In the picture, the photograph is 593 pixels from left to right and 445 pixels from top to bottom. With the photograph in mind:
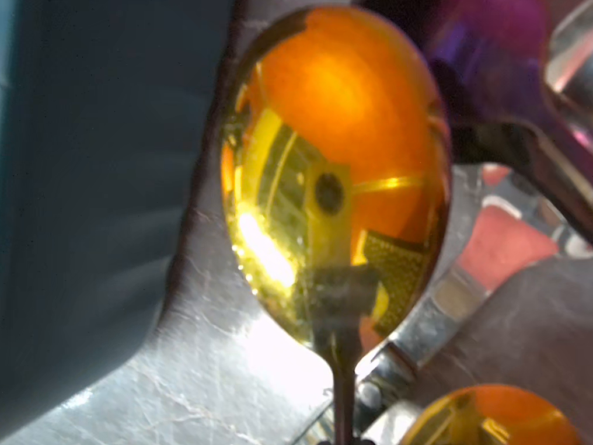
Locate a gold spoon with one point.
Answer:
(337, 172)

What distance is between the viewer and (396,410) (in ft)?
0.357

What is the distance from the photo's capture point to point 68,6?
77 mm

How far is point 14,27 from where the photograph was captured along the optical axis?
0.232ft

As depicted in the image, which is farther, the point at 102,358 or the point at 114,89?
the point at 102,358

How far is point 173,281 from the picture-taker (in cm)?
14.5

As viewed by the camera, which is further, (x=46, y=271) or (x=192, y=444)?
(x=192, y=444)

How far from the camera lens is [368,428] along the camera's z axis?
0.364ft

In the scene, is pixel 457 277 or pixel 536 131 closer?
pixel 536 131

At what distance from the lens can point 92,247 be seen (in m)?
0.101

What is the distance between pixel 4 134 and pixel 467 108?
3.40 inches

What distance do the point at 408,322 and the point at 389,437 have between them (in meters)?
0.034

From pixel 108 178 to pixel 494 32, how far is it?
0.090m

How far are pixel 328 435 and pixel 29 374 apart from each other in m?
0.080

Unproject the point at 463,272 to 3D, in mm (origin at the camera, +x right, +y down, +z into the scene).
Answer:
(44, 12, 98)

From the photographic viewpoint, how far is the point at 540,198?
8.9cm

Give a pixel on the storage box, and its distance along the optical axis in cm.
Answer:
(81,142), 8.8 cm

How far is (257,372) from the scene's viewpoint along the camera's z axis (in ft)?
0.427

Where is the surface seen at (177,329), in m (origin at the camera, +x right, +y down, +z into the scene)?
(-0.041, 0.036, 0.145)
